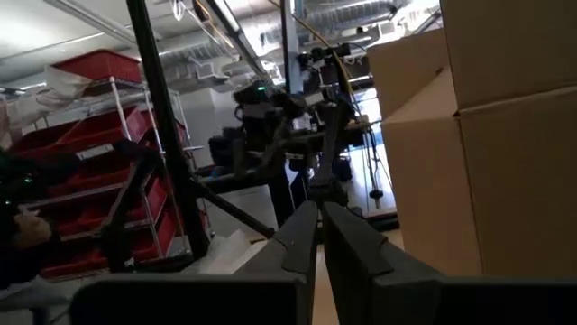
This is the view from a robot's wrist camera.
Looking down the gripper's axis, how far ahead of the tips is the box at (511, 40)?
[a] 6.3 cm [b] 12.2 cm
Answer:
b
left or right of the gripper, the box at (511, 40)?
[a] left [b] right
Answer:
b
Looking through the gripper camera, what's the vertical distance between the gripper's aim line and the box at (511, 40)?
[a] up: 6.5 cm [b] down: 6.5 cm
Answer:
a
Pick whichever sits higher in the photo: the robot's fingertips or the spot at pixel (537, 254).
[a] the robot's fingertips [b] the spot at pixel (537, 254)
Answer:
a
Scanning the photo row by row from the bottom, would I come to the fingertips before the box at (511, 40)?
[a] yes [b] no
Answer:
a
